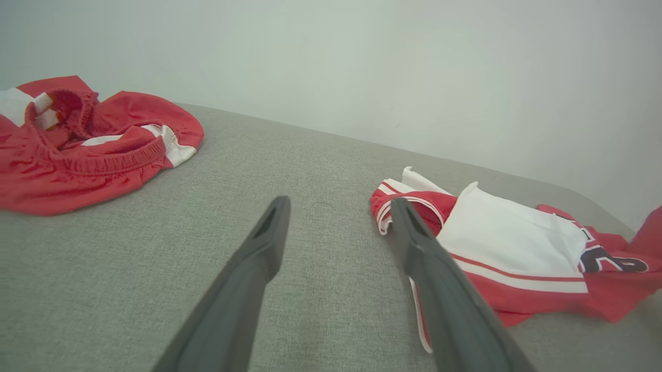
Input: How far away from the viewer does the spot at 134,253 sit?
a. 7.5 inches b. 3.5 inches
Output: a. 7.5 inches
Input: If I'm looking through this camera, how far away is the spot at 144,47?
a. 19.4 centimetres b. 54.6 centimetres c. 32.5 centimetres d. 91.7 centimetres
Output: b. 54.6 centimetres
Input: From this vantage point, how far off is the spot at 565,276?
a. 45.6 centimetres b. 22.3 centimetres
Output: b. 22.3 centimetres
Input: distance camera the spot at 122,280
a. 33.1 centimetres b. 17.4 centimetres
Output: b. 17.4 centimetres
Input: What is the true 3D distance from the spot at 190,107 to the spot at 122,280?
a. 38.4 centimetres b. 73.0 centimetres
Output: a. 38.4 centimetres
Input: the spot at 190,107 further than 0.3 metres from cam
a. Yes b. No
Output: a. Yes
